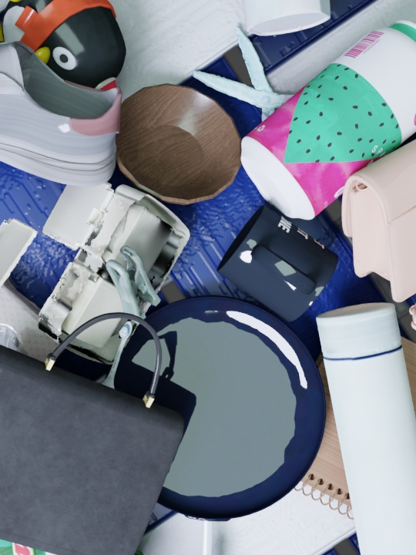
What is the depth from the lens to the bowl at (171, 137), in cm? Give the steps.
Opposite edges: (116, 144), (240, 144)
Real size across the line of sight ≈ 10.8 cm
Size in pixels = 240 − 116 = 124 px
Focal length ≈ 710 px
Distance = focal length × real size ÷ size in pixels = 710 × 10.8 ÷ 124 = 61.8 cm
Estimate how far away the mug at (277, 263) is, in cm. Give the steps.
Opposite edges: (236, 236), (318, 296)
Real size across the line of sight ≈ 8.6 cm
Size in pixels = √((318 − 236)² + (296 − 236)²) = 102 px
Distance = focal length × real size ÷ size in pixels = 710 × 8.6 ÷ 102 = 59.9 cm
